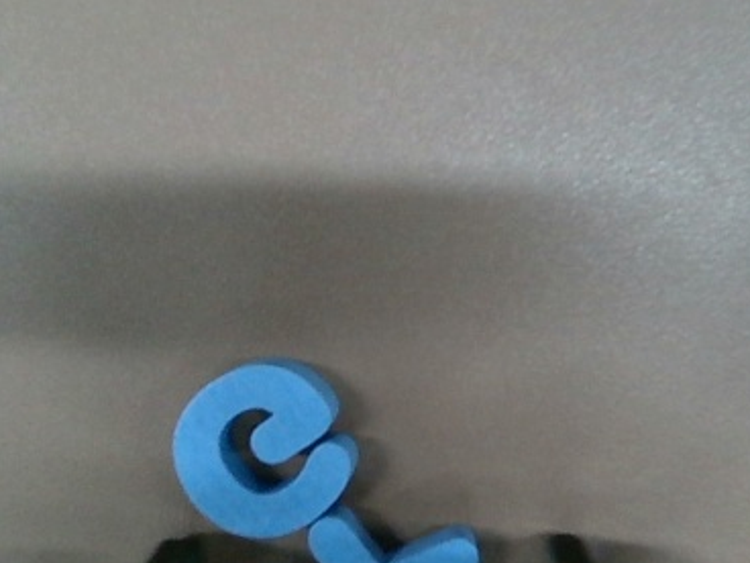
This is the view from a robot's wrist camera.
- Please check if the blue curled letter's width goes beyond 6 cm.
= No
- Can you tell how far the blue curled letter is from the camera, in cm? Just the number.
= 14.3
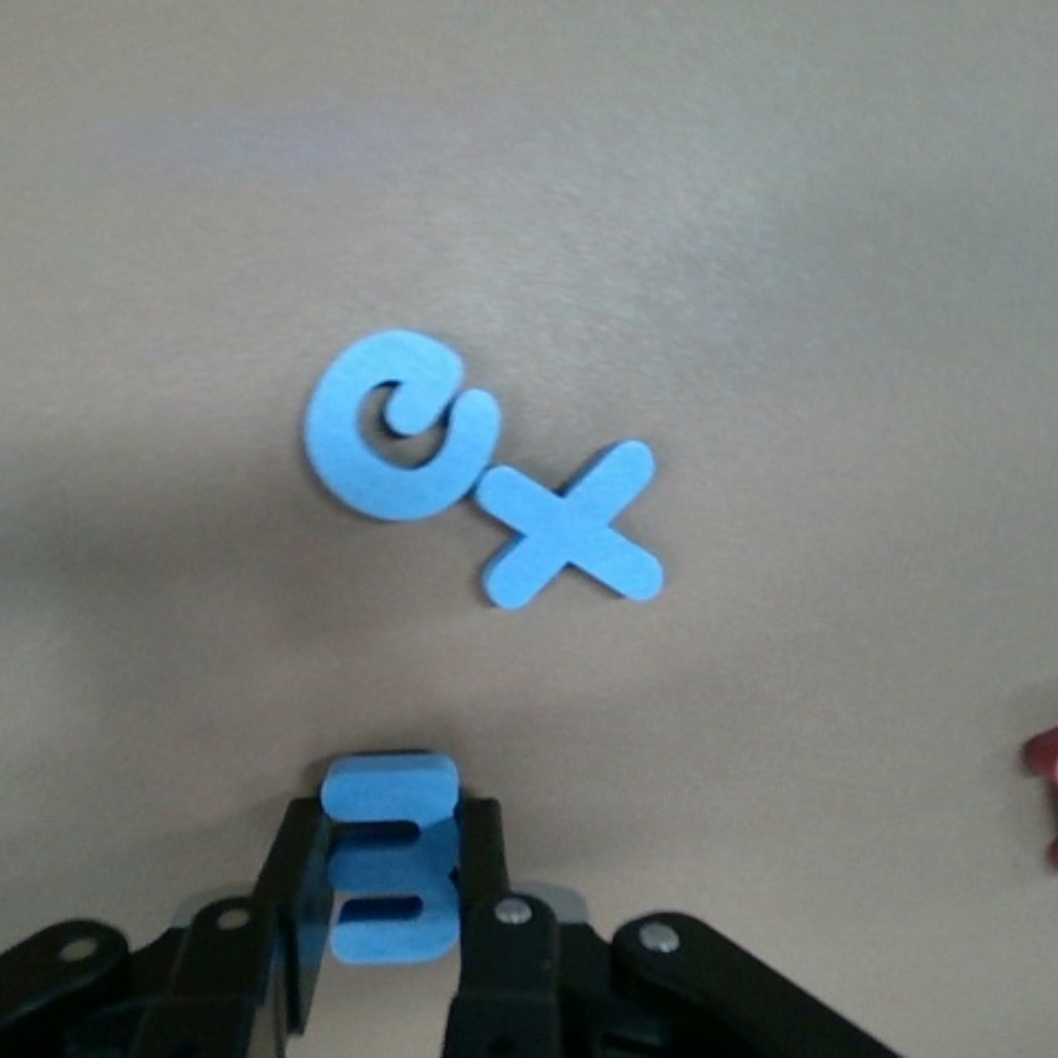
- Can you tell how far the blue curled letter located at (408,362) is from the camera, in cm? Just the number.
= 14.4
